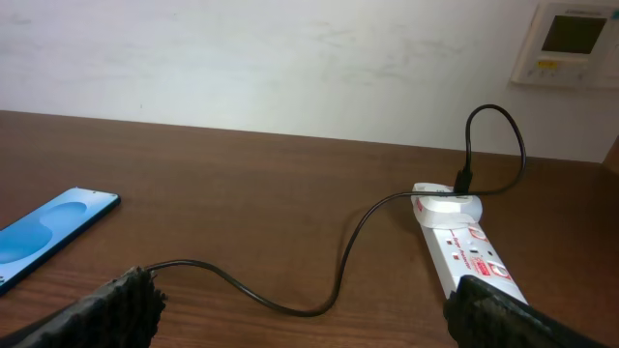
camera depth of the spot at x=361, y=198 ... 0.445 m
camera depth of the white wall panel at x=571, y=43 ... 0.516 m
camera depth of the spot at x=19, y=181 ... 0.422 m
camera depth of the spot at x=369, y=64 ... 0.554 m
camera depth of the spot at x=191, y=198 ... 0.414 m
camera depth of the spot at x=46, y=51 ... 0.570 m
